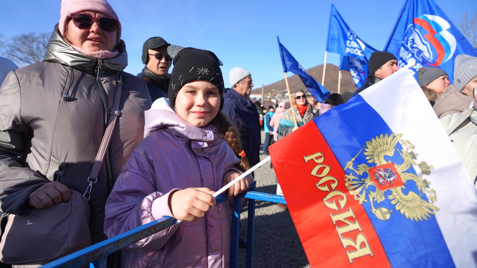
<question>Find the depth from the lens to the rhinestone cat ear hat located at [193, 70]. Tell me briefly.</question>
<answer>Around 1207 mm.</answer>
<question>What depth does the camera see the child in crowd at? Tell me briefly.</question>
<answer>Its depth is about 1113 mm.</answer>
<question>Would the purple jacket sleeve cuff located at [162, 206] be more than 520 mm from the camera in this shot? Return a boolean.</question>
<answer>True</answer>
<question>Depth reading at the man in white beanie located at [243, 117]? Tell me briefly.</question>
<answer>About 2856 mm from the camera.</answer>
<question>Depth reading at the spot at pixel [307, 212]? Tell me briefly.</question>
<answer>938 mm.</answer>
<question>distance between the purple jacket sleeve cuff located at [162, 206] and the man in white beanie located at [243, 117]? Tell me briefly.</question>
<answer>roughly 1970 mm</answer>
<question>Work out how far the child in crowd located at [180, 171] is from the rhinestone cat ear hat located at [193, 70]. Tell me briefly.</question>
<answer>Straight line: 394 mm.</answer>
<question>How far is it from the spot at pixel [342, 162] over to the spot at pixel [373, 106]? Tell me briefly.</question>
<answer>The distance is about 218 mm.</answer>
